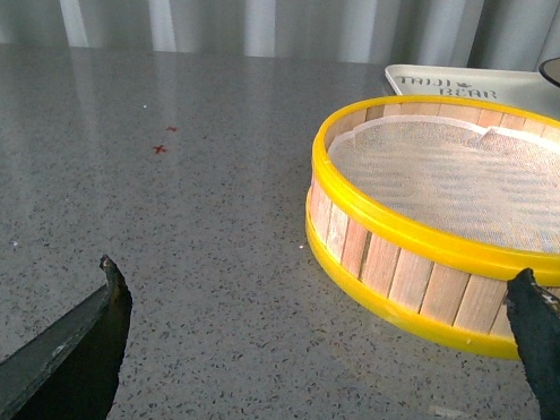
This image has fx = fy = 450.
- Depth reading at pixel 306,231? Round it.
- I'd say 33 centimeters.
- Determine whether pixel 472,354 is positioned at a distance of less than 10 centimeters from the camera.
- No
- What distance is pixel 137,17 from the camera at? Round it.
- Estimated at 70 centimeters.
